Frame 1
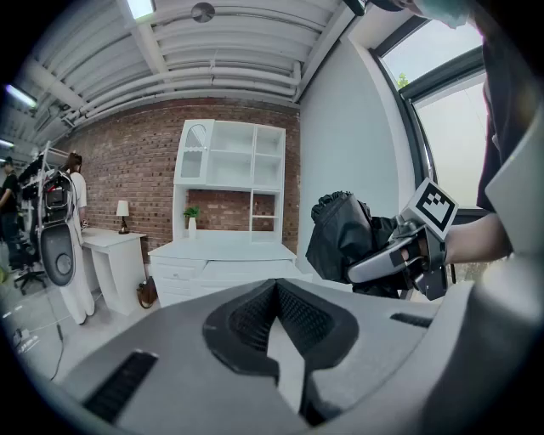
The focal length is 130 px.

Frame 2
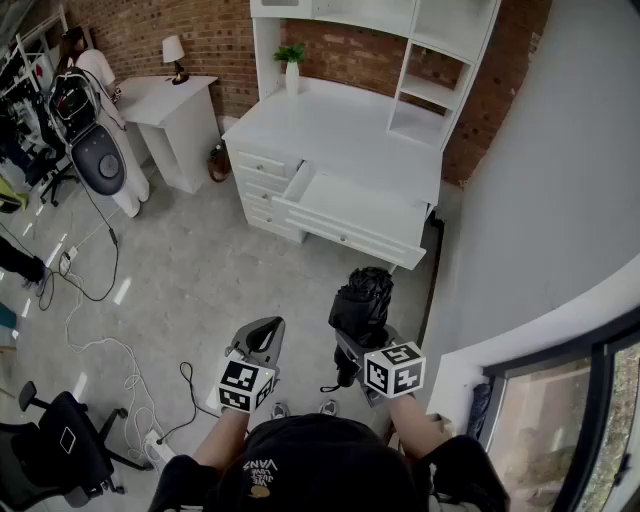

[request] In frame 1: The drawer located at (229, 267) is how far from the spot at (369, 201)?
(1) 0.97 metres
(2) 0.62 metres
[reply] (1)
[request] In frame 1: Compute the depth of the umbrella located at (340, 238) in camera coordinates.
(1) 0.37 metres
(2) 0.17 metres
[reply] (2)
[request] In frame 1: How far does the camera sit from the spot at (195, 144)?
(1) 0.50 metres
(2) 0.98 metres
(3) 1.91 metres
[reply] (2)
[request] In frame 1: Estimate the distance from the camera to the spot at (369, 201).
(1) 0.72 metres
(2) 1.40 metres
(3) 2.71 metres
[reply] (1)
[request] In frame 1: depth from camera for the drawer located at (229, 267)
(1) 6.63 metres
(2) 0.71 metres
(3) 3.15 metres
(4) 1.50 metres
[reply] (2)
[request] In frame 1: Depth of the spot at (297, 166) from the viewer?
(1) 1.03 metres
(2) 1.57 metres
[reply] (2)
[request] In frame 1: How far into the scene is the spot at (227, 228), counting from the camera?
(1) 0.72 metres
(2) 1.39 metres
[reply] (2)
